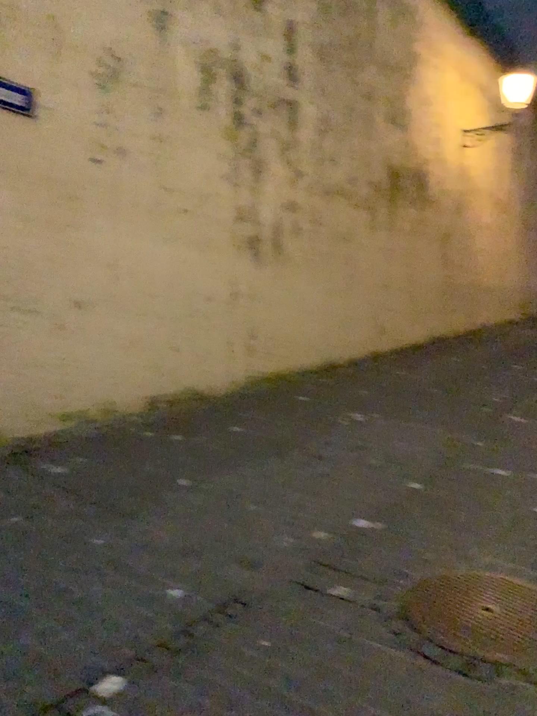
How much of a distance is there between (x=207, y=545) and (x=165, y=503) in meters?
0.59

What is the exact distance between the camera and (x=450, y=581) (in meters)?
2.86

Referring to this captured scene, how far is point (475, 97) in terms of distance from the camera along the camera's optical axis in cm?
431

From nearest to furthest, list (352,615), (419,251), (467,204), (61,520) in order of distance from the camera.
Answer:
(352,615) → (61,520) → (467,204) → (419,251)

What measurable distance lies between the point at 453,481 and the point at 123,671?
110 inches

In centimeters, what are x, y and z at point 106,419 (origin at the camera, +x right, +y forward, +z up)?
(-134, 498, -58)

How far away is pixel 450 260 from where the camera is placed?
3820 millimetres

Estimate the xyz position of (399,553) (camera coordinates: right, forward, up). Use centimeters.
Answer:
(70, 313, -107)

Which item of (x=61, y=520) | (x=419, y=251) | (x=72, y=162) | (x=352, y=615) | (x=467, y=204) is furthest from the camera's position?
(x=72, y=162)

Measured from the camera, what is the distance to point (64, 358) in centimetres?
474

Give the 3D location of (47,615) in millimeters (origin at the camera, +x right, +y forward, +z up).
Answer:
(-904, 2453, -1091)

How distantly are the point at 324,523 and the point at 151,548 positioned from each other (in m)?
1.02

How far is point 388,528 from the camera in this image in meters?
3.44

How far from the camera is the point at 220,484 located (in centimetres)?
400

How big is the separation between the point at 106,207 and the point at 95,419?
1751mm

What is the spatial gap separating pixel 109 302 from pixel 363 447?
94.5 inches

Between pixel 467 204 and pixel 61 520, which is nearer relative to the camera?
pixel 61 520

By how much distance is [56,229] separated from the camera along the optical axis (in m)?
4.63

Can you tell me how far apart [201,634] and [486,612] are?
1244 mm

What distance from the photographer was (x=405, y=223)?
14.8 feet

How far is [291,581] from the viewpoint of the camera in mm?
2834

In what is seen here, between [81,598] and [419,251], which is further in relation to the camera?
[419,251]
